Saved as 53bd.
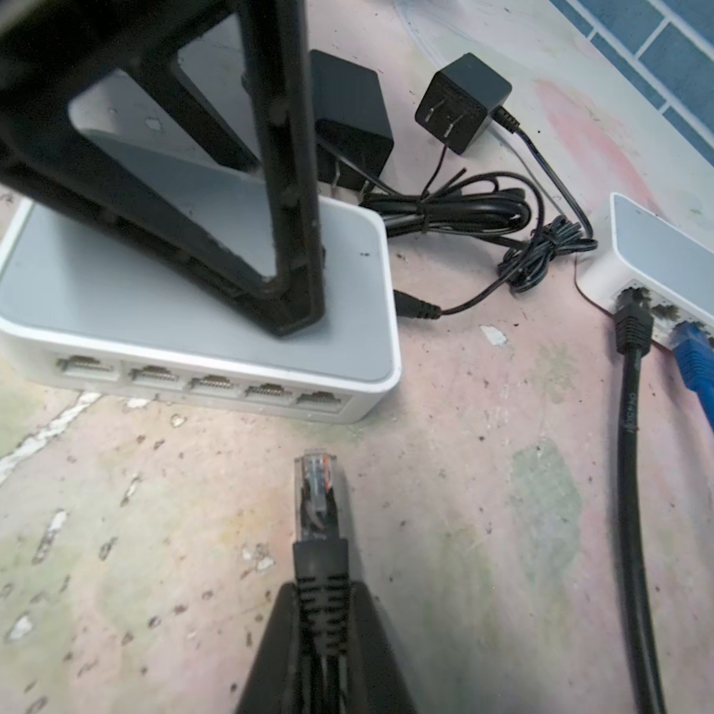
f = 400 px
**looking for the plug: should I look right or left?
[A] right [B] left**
A

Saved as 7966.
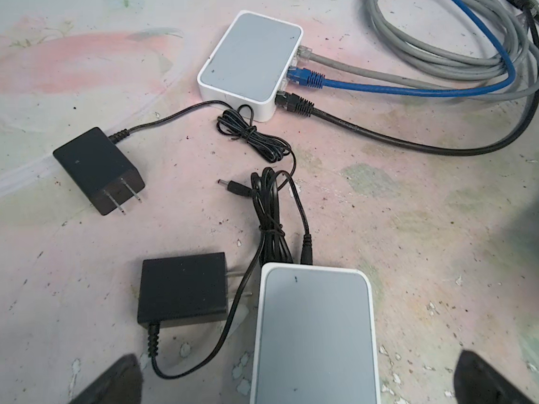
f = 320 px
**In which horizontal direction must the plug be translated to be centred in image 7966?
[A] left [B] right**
B

